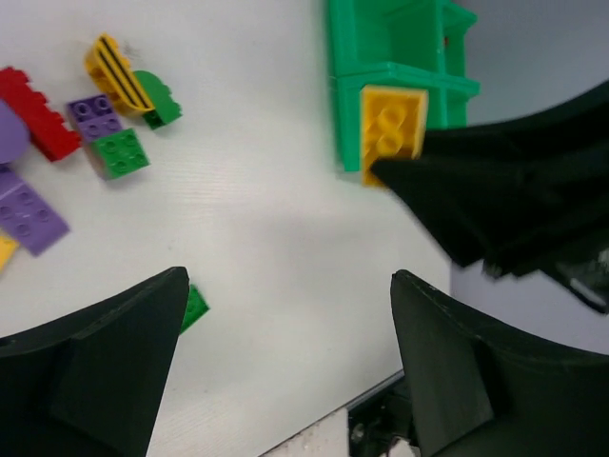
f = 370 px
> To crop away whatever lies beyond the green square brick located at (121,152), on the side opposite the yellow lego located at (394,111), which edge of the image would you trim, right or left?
left
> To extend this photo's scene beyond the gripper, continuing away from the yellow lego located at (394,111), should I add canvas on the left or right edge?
left
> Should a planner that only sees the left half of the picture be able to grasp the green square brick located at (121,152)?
yes
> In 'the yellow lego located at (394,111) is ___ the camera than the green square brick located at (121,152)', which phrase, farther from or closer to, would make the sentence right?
closer to
